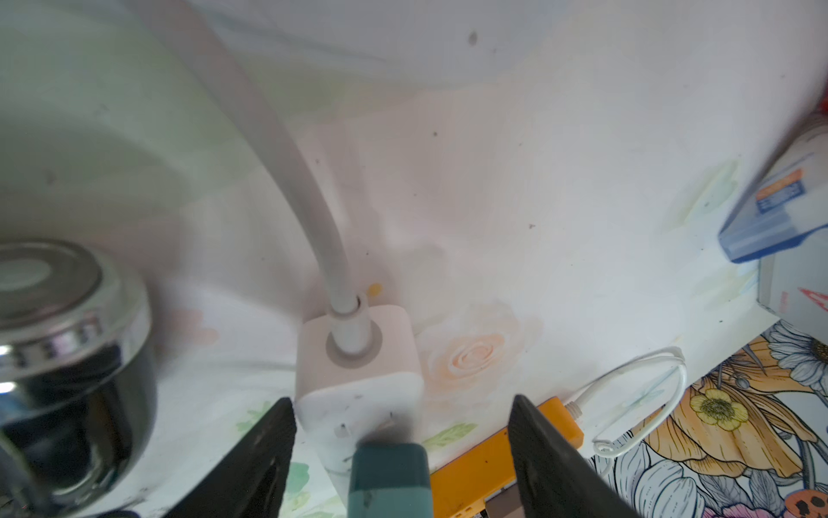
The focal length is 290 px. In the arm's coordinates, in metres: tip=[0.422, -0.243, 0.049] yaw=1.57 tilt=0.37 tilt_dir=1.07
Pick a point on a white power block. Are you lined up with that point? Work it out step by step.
White power block: at (359, 372)
Where the gripper would land: (405, 414)
Error right in the image ≈ -0.012 m
Error up in the image ≈ 0.021 m
Image right, in the arm's axes = (cos(yaw), sin(yaw)) = (cos(1.57), sin(1.57)) = (0.001, 1.000)
Image up, in the arm's axes = (-sin(yaw), cos(yaw)) = (-1.000, 0.001)
Move = error right * image right + error up * image up = -0.012 * (0.001, 1.000) + 0.021 * (-1.000, 0.001) = (-0.021, -0.012) m
Target = tip + move = (0.422, -0.243) + (-0.021, -0.012) = (0.401, -0.255) m
Distance to move = sqrt((-0.021)^2 + (-0.012)^2) = 0.024 m
Lined up (within 0.02 m)? 0.024 >= 0.02, so no
